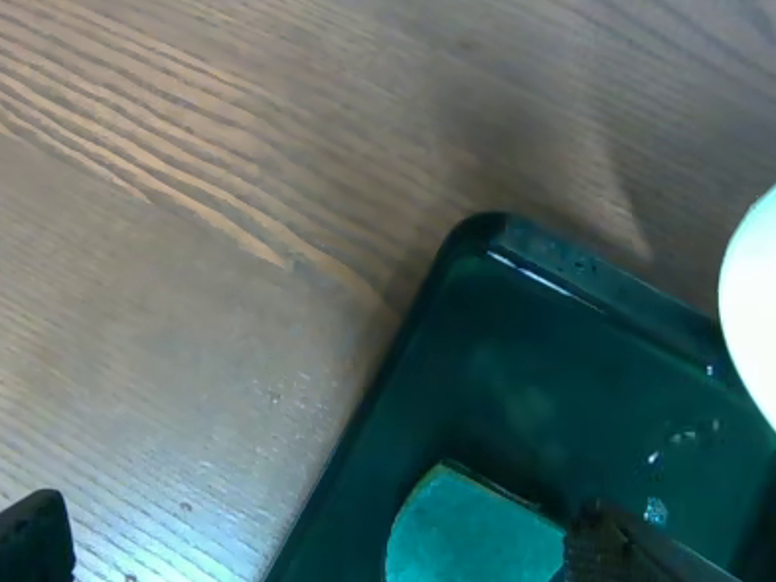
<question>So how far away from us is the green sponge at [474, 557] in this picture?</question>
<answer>Close to 10.1 in.</answer>
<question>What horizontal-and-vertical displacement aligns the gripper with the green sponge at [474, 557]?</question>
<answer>Move 2.4 in right and 5.2 in down.</answer>
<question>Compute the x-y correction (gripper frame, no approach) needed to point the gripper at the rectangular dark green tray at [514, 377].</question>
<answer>Move 3.6 in right and 3.6 in down.</answer>
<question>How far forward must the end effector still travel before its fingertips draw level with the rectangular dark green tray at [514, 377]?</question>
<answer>7.2 in or so.</answer>
